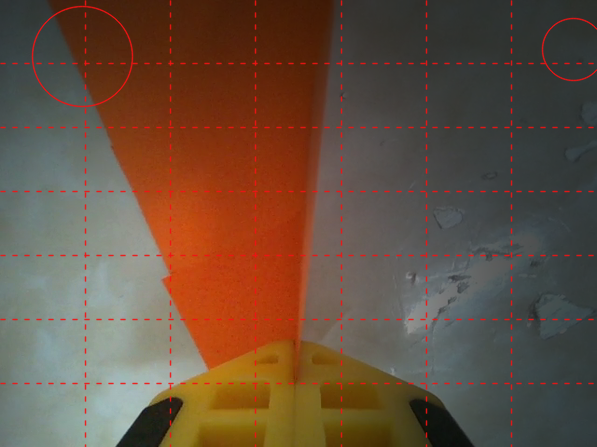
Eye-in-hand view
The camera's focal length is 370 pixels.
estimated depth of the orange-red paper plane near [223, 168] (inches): 4
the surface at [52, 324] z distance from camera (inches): 5
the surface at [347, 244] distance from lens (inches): 4
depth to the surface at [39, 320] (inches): 5
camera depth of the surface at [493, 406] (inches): 4
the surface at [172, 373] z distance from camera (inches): 5
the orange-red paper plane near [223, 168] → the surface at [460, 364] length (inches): 4
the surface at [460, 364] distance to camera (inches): 4
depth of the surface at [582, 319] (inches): 4
